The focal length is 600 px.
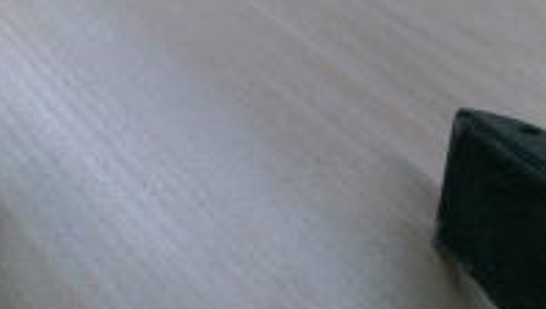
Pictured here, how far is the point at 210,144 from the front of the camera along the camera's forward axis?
111mm

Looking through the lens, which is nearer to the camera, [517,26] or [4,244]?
[4,244]

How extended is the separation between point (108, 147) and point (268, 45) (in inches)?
1.53

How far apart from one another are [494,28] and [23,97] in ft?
0.32

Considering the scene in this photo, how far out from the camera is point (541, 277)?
77mm

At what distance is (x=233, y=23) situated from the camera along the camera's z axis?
12.3 cm

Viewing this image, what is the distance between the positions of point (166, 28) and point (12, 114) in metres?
0.04

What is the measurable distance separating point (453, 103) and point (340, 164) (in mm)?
27

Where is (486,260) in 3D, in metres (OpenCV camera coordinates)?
(0.027, 0.014, 0.087)

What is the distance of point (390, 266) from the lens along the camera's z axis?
10.7cm

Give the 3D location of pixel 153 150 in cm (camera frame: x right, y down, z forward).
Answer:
(-2.2, -0.1, 10.9)

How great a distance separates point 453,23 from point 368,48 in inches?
0.78

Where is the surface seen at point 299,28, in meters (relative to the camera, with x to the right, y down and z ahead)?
(0.005, -0.026, 0.125)

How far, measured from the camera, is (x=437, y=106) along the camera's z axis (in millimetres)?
123

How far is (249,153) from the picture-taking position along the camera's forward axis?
0.11m

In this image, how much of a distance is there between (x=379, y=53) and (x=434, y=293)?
1.85 inches

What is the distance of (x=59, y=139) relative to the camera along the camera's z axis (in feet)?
0.35

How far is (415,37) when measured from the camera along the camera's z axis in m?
0.13

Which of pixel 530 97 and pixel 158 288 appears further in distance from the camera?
pixel 530 97

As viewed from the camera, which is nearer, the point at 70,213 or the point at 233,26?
the point at 70,213

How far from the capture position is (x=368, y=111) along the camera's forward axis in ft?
0.39
